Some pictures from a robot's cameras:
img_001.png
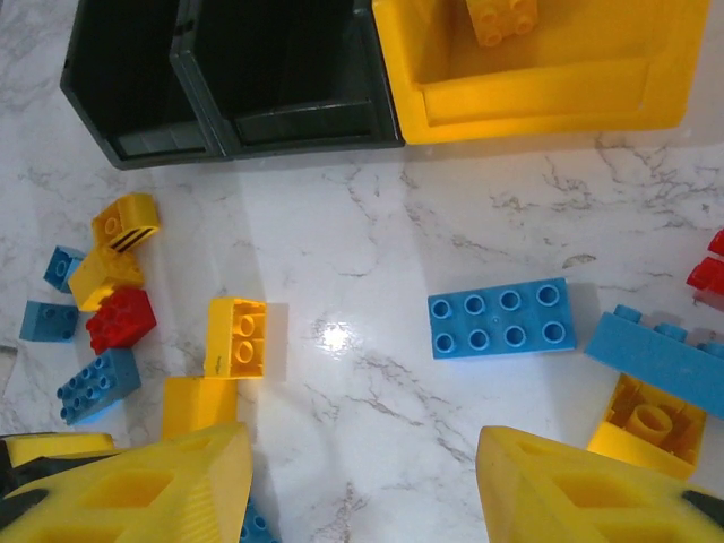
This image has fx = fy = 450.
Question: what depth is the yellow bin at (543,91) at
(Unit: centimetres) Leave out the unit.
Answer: 18.9

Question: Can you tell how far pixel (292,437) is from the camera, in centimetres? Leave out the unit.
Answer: 26.4

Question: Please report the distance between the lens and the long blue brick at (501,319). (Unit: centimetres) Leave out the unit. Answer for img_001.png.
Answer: 20.3

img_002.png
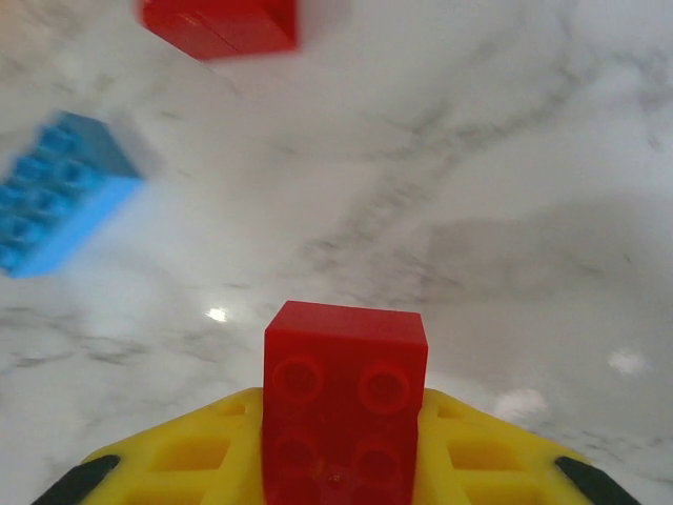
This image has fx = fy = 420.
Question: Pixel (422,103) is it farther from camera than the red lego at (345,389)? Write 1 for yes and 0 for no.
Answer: 1

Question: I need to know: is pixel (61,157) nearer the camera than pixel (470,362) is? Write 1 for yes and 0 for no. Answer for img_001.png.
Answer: 0

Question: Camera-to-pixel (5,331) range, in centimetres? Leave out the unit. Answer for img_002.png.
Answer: 18.8

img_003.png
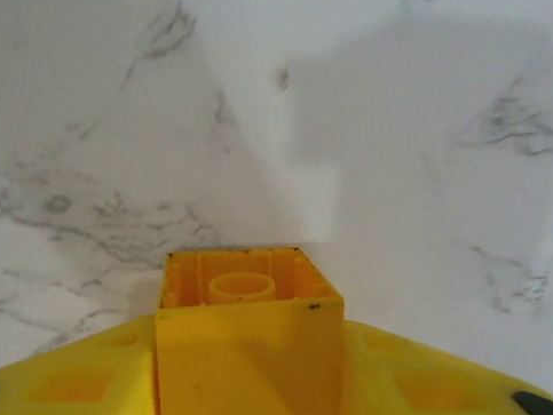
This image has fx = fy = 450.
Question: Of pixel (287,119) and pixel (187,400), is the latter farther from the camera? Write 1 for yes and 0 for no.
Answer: 0

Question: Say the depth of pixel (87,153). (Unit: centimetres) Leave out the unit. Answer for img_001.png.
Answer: 41.8

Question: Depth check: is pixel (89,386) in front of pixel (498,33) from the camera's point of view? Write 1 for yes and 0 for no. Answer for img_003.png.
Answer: 1

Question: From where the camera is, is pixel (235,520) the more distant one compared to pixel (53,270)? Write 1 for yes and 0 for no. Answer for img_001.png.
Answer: 0

